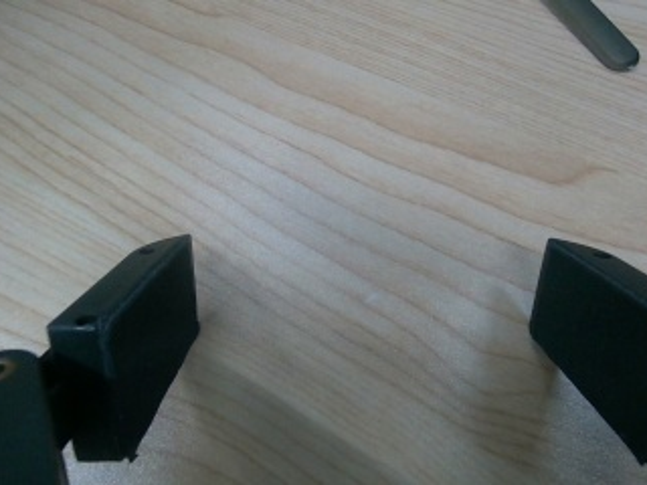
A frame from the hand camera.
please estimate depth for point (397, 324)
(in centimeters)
Roughly 10.7 cm from the viewpoint.
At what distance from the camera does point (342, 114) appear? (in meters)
Depth: 0.137 m.
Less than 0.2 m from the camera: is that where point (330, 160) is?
yep
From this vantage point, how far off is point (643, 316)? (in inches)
I'd estimate 2.5 in.
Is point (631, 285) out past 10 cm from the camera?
nope
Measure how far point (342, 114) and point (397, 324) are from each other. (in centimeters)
It comes to 6.8 cm.
